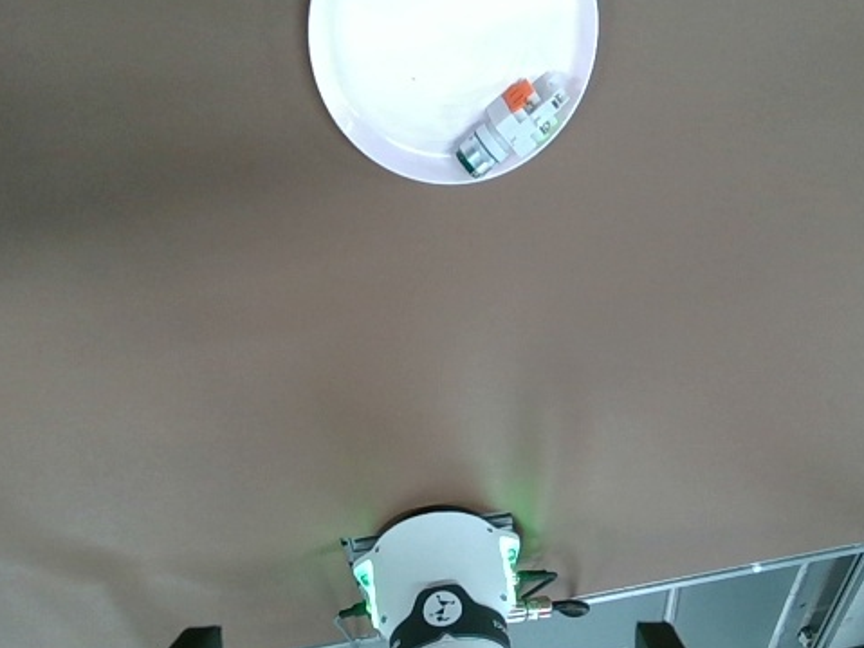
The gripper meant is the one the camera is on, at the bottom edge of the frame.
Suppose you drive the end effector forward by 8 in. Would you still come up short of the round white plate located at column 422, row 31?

yes

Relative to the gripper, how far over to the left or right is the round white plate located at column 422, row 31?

left: 0.8 in

